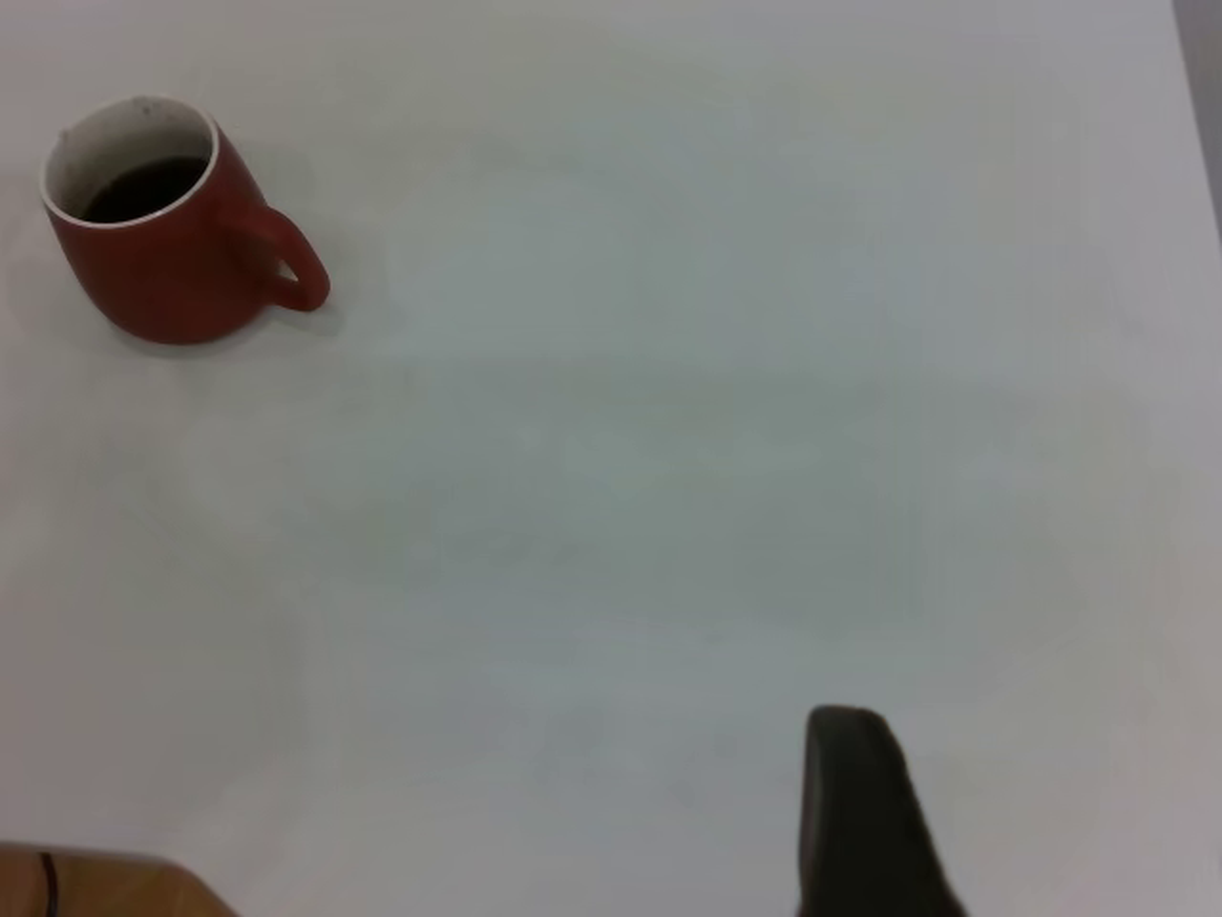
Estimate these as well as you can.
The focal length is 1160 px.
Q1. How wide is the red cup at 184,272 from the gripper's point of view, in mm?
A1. I'd estimate 94 mm.

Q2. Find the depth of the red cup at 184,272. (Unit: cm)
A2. Its depth is about 53.3 cm.

